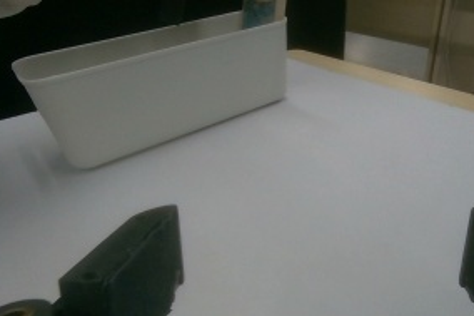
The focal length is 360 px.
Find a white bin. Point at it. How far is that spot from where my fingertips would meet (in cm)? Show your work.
Where the fingertips would meet: at (316, 221), depth ≈ 11.2 cm
White bin: at (127, 91), depth ≈ 34.1 cm
Forward = object depth - fingertip depth = 34.1 - 11.2 = 22.9 cm
Right of the fingertips ≈ -16.0 cm
Down from the fingertips ≈ -11.0 cm
Distance = √(forward² + right² + down²) = √(22.9² + (-16.0)² + (-11.0)²) = 30.0 cm
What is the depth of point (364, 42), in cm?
233.4
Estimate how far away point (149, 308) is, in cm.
7.7
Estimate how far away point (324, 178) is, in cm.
32.5
